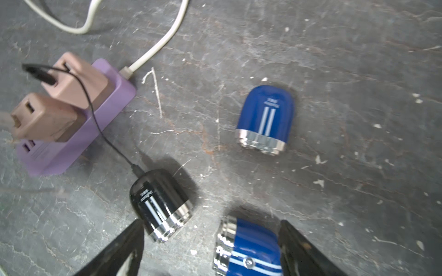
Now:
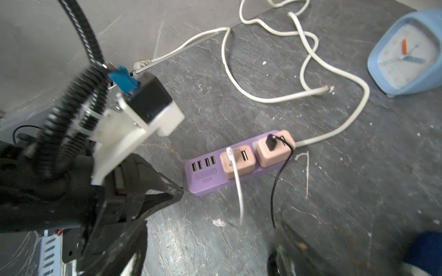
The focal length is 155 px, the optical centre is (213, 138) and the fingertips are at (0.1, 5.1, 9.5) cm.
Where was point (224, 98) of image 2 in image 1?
[50, 48]
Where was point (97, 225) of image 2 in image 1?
out of view
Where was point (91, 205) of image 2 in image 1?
out of view
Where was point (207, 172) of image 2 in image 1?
[42, 146]
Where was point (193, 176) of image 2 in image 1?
[29, 157]
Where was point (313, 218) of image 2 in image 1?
[170, 132]
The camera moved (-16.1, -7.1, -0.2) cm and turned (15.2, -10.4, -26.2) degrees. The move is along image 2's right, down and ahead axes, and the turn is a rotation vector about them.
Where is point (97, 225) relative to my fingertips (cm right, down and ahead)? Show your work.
Match in image 1: out of view, so can't triangulate
Estimated depth ≈ 11.3 cm
Right of the camera ≈ -8.4 cm
Down from the camera ≈ 6.0 cm
Offset = (right, down, depth) - fingertips = (-8.4, 6.0, 11.3) - (0.1, 5.1, 9.5) = (-8.5, 0.9, 1.8) cm
Is that point where the fingertips would close? no
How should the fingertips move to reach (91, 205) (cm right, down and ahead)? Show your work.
Match in image 1: out of view, so can't triangulate
Estimated depth ≈ 12.7 cm
Right of the camera ≈ -9.9 cm
Down from the camera ≈ 5.1 cm
Offset = (right, down, depth) - fingertips = (-9.9, 5.1, 12.7) - (0.1, 5.1, 9.5) = (-10.0, 0.0, 3.2) cm
Is that point where the fingertips would close? no
